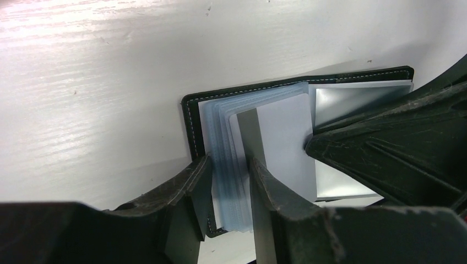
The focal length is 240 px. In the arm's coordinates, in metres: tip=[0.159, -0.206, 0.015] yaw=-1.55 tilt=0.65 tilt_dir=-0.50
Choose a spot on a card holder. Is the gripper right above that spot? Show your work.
Card holder: pixel (399, 72)
Spot straight below the gripper: (228, 159)
Gap right in the picture ≈ 0.145 m
Gap up in the picture ≈ 0.049 m
Picture right, in the arm's axes = (cos(yaw), sin(yaw)) = (cos(-1.55), sin(-1.55)) = (0.021, -1.000)
Picture up, in the arm's axes = (-sin(yaw), cos(yaw)) = (1.000, 0.021)
Move = gap right × picture right + gap up × picture up = 0.145 × (0.021, -1.000) + 0.049 × (1.000, 0.021) = (0.052, -0.144) m
Goal = tip + move = (0.159, -0.206) + (0.052, -0.144) = (0.211, -0.350) m
Length of the move = √(0.052² + (-0.144)²) = 0.153 m
Lined up (within 0.02 m)? 0.153 ≥ 0.02, so no
